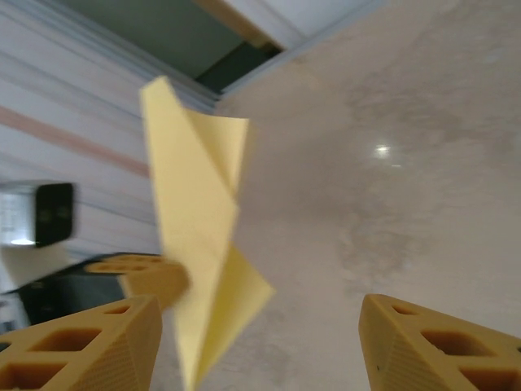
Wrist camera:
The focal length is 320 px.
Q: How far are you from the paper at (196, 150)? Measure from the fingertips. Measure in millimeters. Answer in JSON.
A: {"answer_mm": 132}
